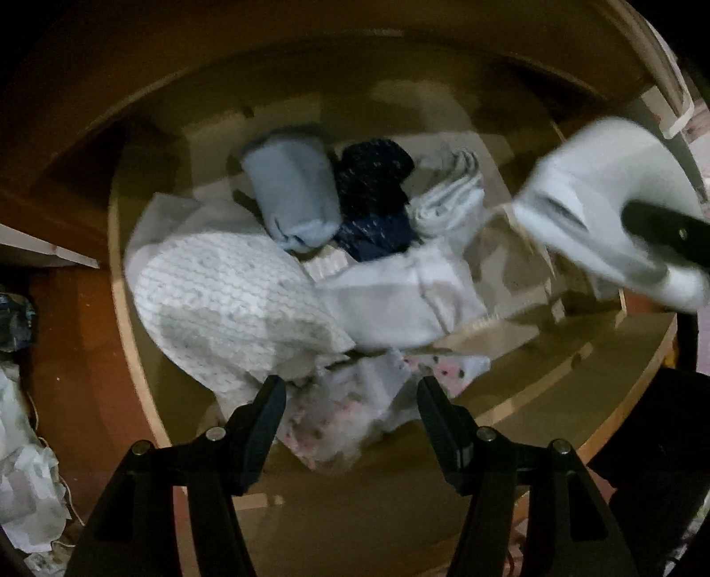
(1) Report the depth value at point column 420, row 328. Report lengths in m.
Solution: About 0.137 meters from the camera.
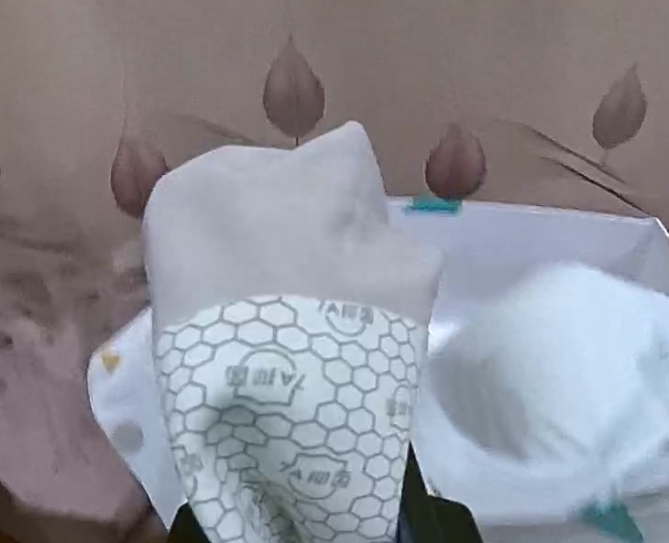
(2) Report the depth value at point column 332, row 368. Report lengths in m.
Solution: About 0.094 meters from the camera.
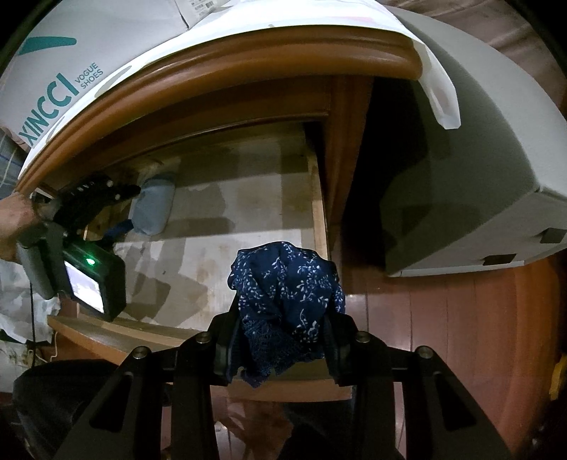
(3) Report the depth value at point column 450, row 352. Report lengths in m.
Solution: About 0.390 meters from the camera.
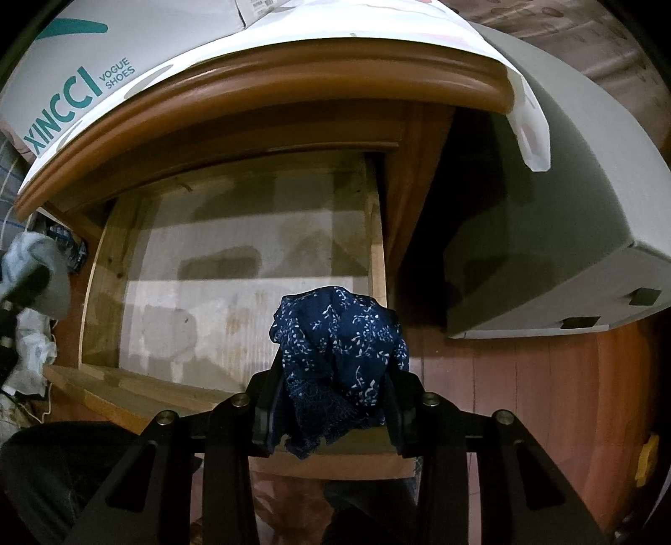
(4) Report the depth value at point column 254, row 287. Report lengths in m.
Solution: About 0.275 meters from the camera.
